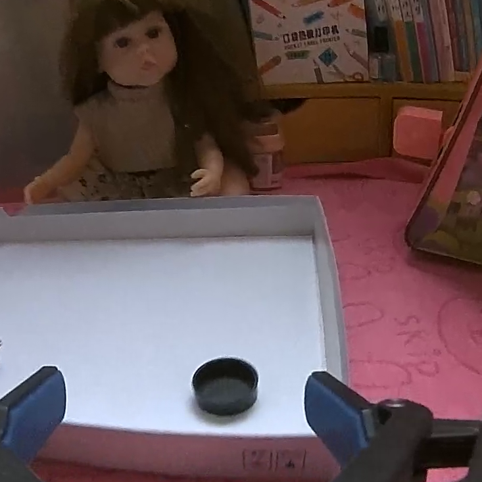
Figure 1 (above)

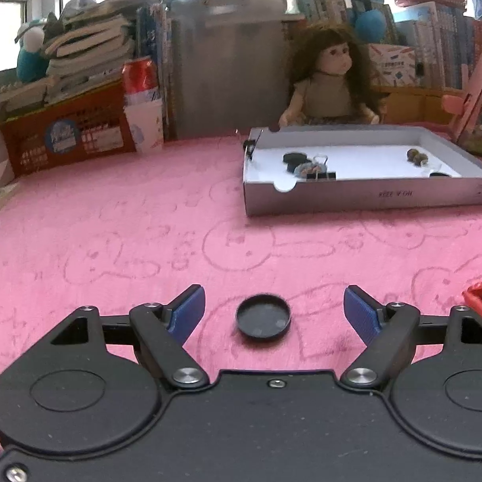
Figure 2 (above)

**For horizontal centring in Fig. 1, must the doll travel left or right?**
right

